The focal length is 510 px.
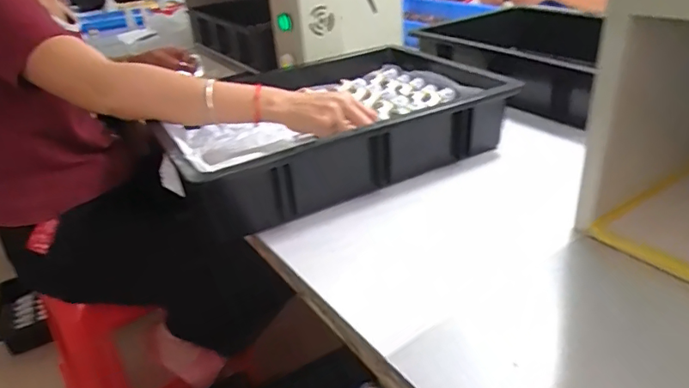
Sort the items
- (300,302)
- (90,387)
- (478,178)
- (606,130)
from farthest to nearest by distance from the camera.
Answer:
(90,387)
(300,302)
(478,178)
(606,130)

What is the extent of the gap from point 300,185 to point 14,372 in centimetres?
141.4

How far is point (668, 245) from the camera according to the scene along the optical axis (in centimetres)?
46.8

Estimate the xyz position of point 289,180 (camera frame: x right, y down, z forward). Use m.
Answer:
(-0.061, -0.015, 0.555)

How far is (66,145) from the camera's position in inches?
35.41

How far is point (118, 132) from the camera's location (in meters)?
1.068

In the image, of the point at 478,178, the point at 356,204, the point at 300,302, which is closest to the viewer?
the point at 356,204

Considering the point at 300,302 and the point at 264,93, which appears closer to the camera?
the point at 264,93

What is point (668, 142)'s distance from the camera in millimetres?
444

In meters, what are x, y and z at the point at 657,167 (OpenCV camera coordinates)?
(0.283, -0.024, 0.457)

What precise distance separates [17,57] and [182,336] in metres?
0.665

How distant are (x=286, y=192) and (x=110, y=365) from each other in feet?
2.854

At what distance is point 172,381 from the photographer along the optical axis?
1129 millimetres

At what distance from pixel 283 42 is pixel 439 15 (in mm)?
587

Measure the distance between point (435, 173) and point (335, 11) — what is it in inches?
14.99

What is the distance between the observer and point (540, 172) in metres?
0.711

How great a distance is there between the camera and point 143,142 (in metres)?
1.069

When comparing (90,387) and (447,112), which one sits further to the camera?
(90,387)

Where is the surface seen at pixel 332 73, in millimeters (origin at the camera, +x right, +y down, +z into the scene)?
(-20, -196, 823)

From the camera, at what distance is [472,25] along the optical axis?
98.3 cm

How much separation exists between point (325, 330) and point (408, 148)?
0.554 metres

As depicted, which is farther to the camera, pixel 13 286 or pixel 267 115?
pixel 13 286

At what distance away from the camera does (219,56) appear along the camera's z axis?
1133 millimetres
